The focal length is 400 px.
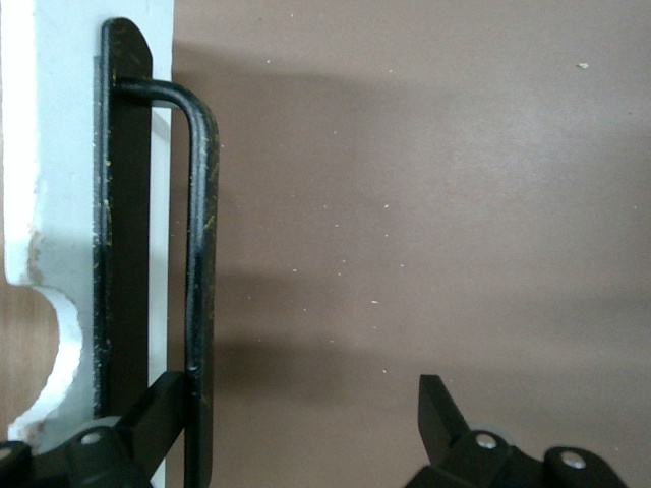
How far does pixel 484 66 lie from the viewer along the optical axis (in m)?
0.27

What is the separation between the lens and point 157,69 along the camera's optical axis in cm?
17.0

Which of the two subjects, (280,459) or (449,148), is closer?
(449,148)

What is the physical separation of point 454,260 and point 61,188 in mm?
238

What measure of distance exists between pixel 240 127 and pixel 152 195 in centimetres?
14.0

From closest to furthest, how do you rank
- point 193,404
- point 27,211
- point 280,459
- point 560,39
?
1. point 27,211
2. point 193,404
3. point 560,39
4. point 280,459

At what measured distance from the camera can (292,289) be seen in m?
0.29

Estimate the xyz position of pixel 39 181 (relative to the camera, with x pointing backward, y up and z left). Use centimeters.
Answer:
(-11.8, 2.0, 8.8)

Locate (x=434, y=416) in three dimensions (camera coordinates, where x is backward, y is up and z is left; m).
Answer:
(-0.127, -0.054, -0.034)

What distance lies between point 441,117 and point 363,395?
212mm

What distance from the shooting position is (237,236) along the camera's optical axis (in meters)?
0.30

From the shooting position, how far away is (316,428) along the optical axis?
30.0 cm

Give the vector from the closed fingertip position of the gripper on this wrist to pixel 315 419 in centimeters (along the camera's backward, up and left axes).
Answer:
(-13.6, -6.8, -0.1)

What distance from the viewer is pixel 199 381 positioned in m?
0.14

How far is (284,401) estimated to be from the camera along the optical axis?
0.30m

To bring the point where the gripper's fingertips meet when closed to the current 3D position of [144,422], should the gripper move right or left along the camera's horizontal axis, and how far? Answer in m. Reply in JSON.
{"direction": "left", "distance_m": 0.046}

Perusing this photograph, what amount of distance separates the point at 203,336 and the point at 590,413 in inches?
11.29

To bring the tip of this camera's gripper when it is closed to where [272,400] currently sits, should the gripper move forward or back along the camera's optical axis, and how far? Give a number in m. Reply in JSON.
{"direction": "forward", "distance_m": 0.138}

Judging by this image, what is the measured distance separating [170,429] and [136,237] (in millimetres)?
73

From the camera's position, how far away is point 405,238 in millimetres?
286

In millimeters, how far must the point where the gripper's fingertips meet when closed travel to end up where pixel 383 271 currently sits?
142

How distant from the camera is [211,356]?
0.14m

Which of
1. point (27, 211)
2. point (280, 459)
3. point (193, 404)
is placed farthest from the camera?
point (280, 459)

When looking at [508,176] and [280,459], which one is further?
[280,459]

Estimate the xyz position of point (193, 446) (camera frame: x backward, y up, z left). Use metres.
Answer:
(-0.143, -0.073, 0.049)

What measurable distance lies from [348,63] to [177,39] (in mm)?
129

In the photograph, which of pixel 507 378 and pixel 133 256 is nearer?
pixel 133 256
